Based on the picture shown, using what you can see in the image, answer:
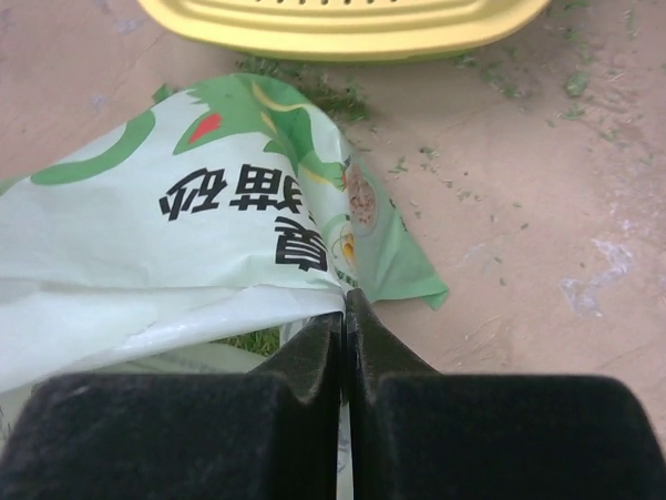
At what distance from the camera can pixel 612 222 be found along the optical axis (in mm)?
304

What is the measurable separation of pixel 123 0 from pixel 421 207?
311mm

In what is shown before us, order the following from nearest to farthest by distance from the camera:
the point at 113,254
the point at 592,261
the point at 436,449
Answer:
1. the point at 436,449
2. the point at 113,254
3. the point at 592,261

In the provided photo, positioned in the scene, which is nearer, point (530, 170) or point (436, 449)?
point (436, 449)

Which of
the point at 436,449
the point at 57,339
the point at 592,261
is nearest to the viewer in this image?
the point at 436,449

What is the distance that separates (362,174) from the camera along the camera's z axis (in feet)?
0.83

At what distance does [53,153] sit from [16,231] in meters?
0.25

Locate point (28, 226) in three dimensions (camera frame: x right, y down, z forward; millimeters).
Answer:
(-123, -9, 178)

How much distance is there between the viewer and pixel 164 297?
0.13m

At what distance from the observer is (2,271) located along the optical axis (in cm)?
16.0

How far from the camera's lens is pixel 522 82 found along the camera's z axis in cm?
31.8

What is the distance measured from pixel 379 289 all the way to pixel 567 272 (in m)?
0.14

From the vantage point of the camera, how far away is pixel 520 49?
32.0 cm

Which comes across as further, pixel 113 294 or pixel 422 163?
pixel 422 163

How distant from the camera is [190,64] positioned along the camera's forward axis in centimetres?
36.4

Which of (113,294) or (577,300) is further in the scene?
(577,300)

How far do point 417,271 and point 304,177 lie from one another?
123 millimetres

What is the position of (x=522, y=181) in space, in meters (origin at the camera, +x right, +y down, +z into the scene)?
(0.140, -0.051, 0.316)

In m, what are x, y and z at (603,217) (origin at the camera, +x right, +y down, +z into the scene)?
(0.195, -0.023, 0.305)

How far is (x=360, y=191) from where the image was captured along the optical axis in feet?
0.81

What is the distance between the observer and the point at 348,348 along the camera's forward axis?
0.328 feet

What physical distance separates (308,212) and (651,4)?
0.32 metres

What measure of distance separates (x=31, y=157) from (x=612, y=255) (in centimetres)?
47.8
